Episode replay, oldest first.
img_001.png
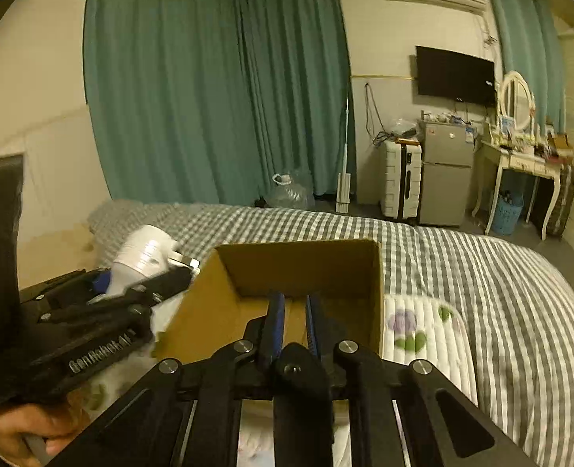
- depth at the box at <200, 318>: 28.2 centimetres
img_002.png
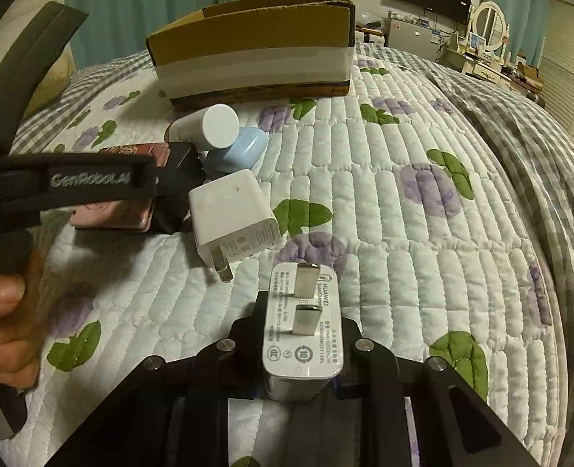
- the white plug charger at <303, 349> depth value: 6.6 centimetres
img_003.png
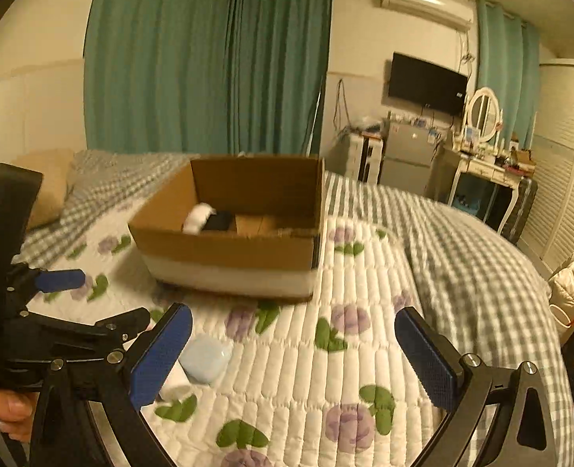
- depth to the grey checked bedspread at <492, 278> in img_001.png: 30.4 centimetres
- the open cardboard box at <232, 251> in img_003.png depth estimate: 23.0 centimetres
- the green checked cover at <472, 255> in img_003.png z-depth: 28.7 centimetres
